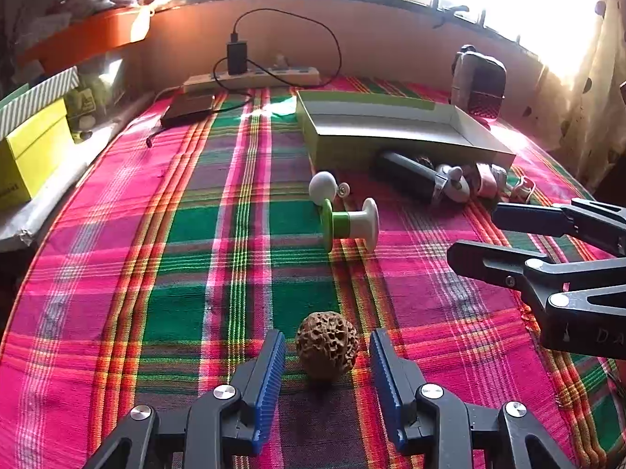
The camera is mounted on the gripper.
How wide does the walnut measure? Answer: 27 mm.
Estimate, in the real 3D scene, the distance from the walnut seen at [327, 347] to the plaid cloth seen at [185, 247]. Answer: 123 mm.
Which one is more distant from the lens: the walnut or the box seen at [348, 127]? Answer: The box.
